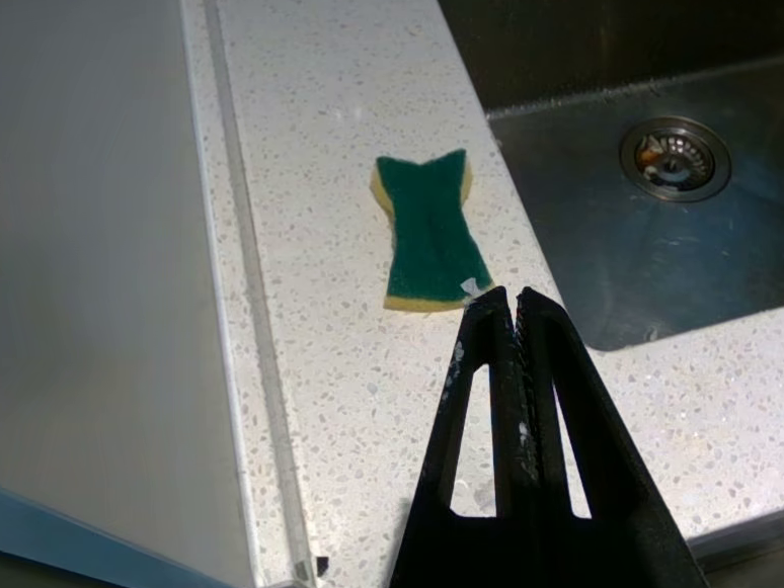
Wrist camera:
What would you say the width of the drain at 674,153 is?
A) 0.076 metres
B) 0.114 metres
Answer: B
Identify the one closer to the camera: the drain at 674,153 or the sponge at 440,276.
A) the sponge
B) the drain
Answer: A
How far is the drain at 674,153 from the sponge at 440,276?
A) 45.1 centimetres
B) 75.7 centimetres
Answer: A
